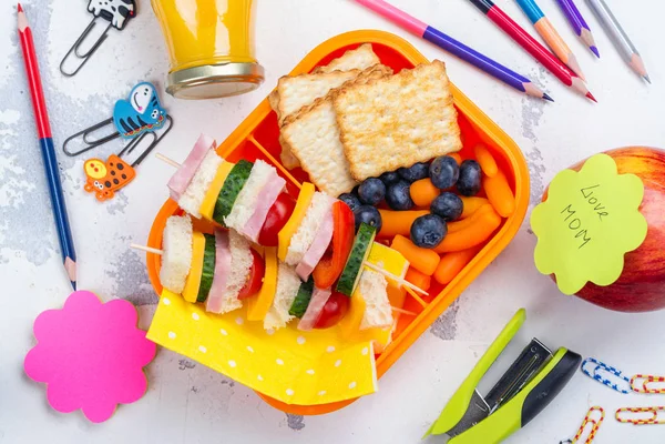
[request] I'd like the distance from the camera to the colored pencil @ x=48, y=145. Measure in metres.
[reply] 0.586 m
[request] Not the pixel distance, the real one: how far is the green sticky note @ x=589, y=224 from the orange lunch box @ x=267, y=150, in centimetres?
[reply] 20.1 cm
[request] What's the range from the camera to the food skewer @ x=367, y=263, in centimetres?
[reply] 52.7 cm
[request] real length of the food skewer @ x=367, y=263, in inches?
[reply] 6.2 in
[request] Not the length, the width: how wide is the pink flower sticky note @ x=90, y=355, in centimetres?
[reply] 7.1 cm
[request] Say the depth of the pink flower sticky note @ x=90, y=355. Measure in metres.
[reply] 0.588 m
